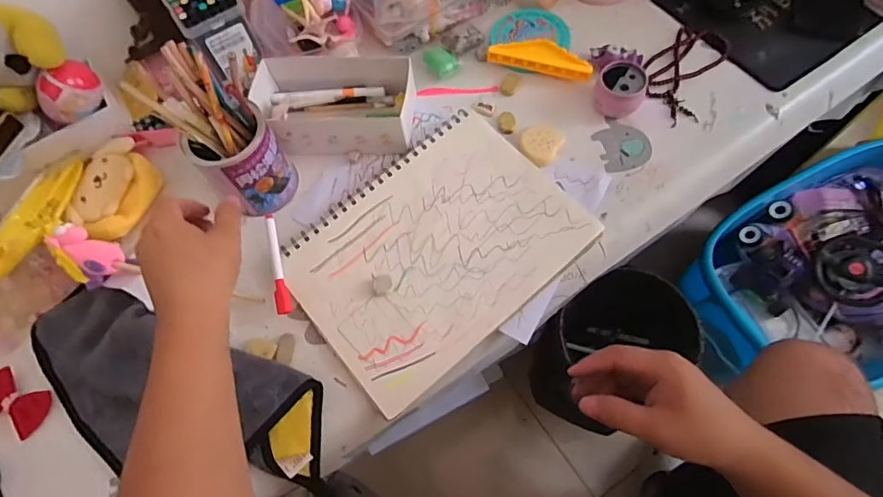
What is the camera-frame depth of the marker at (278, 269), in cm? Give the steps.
Edge pixels: (269, 214), (286, 315)
Real span across the view: about 10.4 cm
Span in the image = sqrt((286 - 269)^2 + (315 - 214)^2) = 102 px
Focal length: about 490 px
Depth = focal length * real span / span in the image = 490 * 10.4 / 102 = 50.0 cm
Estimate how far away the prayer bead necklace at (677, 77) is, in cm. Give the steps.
Edge pixels: (716, 34), (670, 126)
Real span across the view: about 12.2 cm
Span in the image = sqrt((716 - 670)^2 + (126 - 34)^2) = 103 px
Depth = focal length * real span / span in the image = 490 * 12.2 / 103 = 58.0 cm
